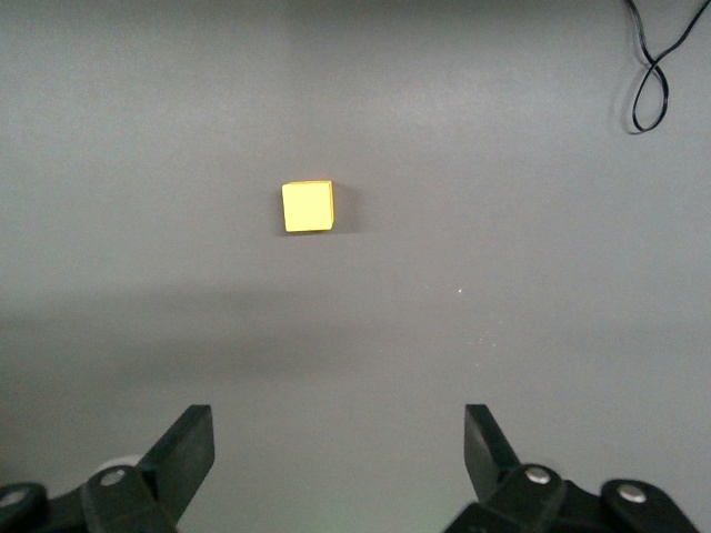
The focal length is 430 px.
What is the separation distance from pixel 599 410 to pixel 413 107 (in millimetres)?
468

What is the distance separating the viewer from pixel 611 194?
510 mm

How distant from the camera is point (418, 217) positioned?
51.5cm

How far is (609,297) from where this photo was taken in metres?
0.540

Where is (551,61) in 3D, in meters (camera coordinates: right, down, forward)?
(0.215, -0.231, 0.475)

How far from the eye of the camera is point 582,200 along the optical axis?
512 millimetres

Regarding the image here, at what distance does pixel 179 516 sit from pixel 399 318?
433 mm

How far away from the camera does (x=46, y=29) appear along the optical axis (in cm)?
46.3

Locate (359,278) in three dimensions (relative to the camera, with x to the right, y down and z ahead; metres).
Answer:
(0.001, 0.012, 0.532)

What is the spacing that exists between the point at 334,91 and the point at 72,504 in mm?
457

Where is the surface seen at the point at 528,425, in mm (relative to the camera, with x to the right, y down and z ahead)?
(232, 215, 583)

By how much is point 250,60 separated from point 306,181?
14.4cm

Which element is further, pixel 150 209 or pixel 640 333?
pixel 640 333

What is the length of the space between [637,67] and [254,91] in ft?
1.408

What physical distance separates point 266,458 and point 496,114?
0.532 metres

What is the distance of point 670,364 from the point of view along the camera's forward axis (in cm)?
56.3

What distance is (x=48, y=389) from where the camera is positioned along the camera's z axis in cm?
56.3

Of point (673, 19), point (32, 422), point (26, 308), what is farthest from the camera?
point (32, 422)

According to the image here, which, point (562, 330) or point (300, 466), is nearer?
point (562, 330)

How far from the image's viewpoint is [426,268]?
0.529 meters

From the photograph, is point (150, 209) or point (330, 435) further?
point (330, 435)

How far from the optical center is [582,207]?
51.3 cm

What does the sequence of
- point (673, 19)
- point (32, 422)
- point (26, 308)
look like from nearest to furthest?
point (673, 19)
point (26, 308)
point (32, 422)
